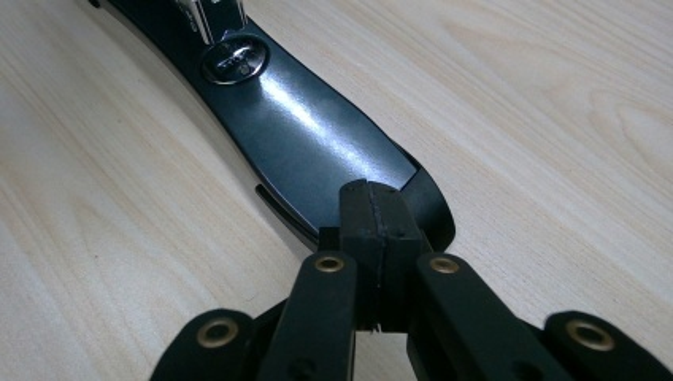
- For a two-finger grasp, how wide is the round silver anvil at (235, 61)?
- Around 1.0 inches across.
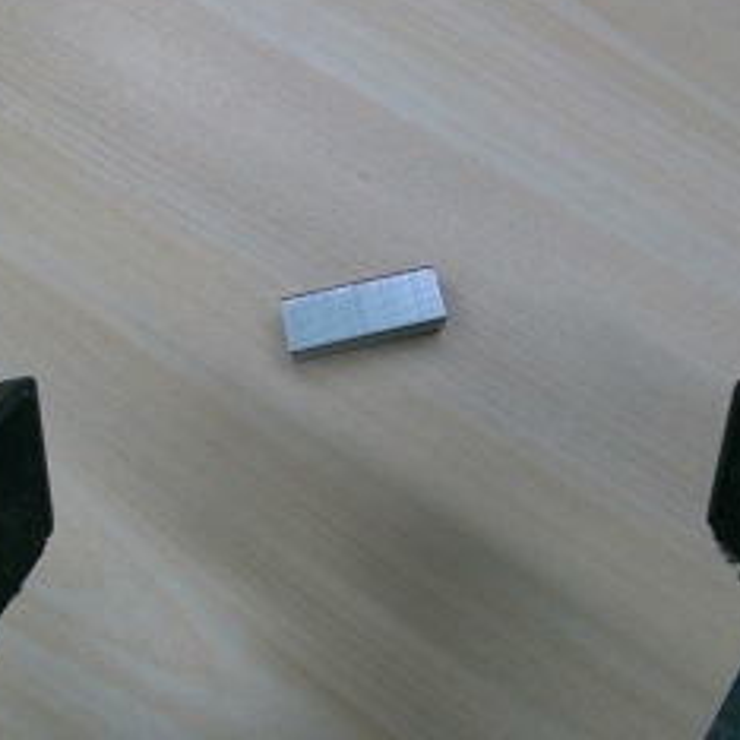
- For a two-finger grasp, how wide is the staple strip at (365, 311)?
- Around 0.5 inches across.
